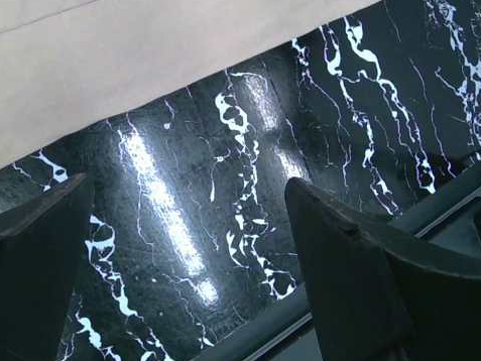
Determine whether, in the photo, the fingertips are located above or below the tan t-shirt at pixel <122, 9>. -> below
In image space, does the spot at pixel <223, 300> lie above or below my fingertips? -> below
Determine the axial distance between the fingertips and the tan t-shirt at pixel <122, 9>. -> ~21.4 cm
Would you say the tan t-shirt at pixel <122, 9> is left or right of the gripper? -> left
